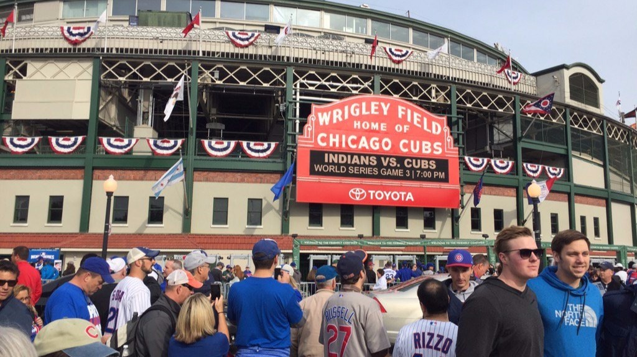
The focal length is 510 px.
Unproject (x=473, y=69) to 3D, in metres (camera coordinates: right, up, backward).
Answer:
(10.21, 7.16, -33.25)

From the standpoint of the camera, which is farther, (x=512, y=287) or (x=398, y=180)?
(x=398, y=180)

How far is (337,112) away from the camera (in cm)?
2889

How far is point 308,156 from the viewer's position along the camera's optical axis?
91.8ft

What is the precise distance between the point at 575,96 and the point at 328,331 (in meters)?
38.8

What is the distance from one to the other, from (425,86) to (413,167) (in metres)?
6.49

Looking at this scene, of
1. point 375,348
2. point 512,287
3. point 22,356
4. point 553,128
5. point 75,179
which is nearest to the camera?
point 22,356

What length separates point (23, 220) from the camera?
2780 cm

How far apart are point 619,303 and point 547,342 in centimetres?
96

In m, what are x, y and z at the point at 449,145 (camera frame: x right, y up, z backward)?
(7.88, 1.98, -30.41)

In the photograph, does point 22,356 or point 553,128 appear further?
point 553,128

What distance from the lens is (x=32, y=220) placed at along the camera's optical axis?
2759 cm

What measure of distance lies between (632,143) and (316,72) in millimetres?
29366

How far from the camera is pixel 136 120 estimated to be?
33125 millimetres

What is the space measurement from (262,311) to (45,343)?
2707 millimetres

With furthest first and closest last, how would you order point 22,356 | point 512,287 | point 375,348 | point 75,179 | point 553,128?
point 553,128 > point 75,179 > point 375,348 > point 512,287 > point 22,356

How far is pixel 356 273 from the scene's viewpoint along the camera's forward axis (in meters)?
5.34

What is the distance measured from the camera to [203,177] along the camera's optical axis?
2834cm

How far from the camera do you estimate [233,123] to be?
39.4m

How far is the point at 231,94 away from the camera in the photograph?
3359 cm

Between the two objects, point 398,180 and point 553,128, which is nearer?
point 398,180

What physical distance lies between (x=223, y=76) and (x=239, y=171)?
668 cm

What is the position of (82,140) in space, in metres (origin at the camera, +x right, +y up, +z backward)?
(-13.07, 2.10, -27.98)
